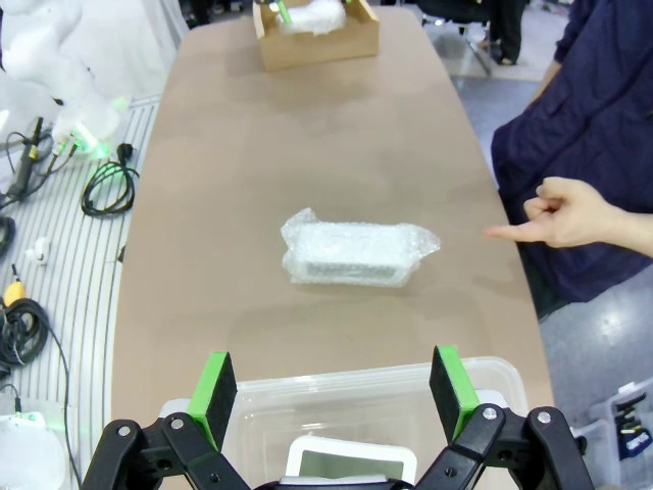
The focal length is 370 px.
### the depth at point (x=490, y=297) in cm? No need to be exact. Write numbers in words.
forty-seven centimetres

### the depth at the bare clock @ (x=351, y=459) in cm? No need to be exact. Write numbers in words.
thirty-five centimetres

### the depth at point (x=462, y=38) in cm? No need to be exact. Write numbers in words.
two hundred twenty-two centimetres

